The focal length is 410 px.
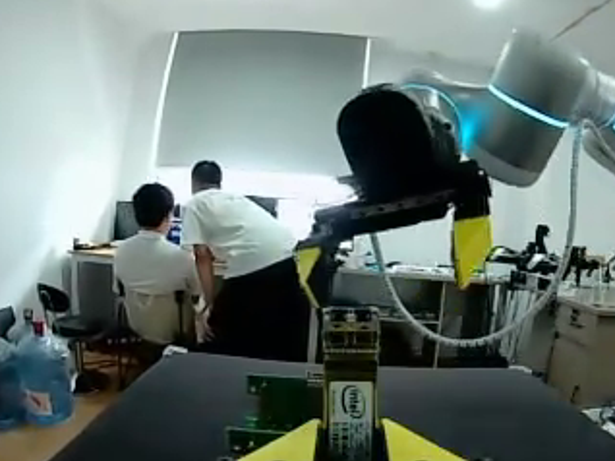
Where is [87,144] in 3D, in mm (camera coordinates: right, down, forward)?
(-1646, -670, 2688)

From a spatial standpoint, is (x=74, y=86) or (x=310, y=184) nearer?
(x=74, y=86)

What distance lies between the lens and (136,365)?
7.949 ft

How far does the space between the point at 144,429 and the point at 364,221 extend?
1.174ft

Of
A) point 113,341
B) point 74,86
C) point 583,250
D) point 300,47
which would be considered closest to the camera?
point 583,250

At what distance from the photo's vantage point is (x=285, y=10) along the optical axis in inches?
109.27

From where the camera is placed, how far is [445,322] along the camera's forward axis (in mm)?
2781

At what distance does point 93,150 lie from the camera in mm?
2783

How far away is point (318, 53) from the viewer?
3.099 metres

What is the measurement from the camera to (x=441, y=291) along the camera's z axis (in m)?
2.632

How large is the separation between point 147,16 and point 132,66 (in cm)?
49.3

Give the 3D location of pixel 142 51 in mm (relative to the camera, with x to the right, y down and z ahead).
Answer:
(-1513, -1630, 3219)

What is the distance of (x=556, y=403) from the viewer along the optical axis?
0.514 metres

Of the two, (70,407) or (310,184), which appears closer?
(70,407)

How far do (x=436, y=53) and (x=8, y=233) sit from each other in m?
3.358

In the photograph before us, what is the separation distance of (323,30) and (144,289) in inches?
94.76

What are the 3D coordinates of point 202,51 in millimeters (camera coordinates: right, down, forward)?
(-923, -1539, 3180)

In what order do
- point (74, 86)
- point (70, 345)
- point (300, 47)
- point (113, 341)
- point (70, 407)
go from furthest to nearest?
1. point (300, 47)
2. point (113, 341)
3. point (74, 86)
4. point (70, 345)
5. point (70, 407)

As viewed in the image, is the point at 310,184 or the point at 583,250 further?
the point at 310,184

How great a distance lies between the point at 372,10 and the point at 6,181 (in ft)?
8.701

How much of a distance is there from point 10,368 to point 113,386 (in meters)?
0.740

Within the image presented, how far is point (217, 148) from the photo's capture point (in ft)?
10.383

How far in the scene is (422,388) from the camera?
60.3 cm
